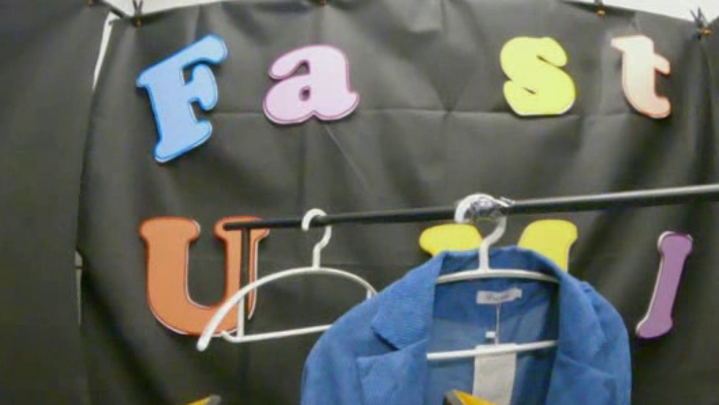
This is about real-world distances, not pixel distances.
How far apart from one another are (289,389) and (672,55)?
1.280 meters

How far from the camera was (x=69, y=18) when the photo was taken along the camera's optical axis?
79.1 cm

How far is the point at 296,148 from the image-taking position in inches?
34.93

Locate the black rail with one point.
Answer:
[626,199]

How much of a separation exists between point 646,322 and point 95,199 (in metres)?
1.252

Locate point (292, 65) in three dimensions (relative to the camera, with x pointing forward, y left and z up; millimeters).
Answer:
(910, 146, 344)

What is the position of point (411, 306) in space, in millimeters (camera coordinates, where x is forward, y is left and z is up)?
(381, -48, -107)

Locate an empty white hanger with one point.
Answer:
[273, 301]

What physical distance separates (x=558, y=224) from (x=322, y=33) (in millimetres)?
696

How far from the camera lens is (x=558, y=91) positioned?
89.3 centimetres

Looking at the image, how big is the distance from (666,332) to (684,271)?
0.517 feet

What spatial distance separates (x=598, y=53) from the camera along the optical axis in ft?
2.953

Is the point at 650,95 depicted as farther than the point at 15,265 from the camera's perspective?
Yes

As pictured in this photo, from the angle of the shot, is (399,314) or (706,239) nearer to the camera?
(399,314)

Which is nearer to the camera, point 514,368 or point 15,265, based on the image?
point 514,368

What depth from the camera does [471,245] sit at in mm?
792

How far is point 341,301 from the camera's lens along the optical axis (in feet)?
2.667

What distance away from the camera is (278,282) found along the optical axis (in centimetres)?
82.5

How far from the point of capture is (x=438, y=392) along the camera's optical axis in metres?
0.406
